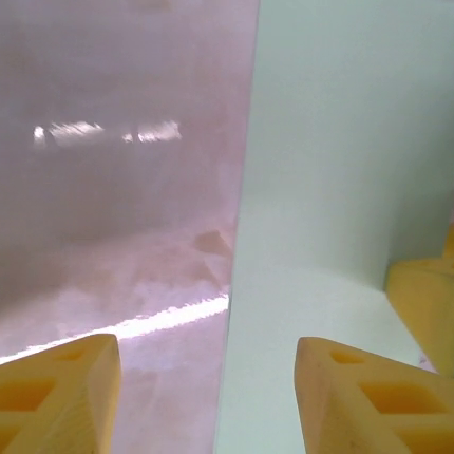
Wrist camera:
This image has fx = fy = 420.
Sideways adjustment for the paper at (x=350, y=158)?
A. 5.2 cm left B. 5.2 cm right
B.
